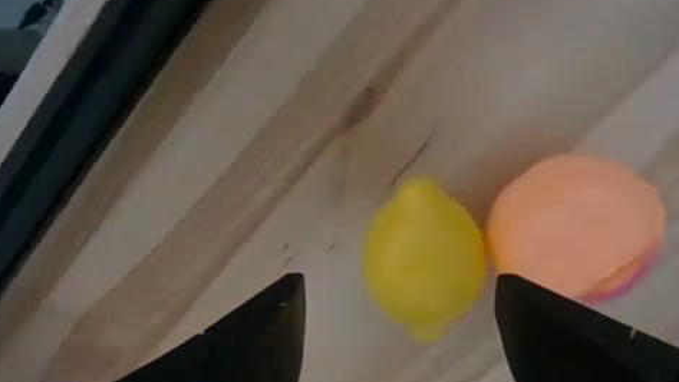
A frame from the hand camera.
Input: To pick up the yellow lemon @ <425, 241>, how wide is it across?
Output: Approximately 44 millimetres.
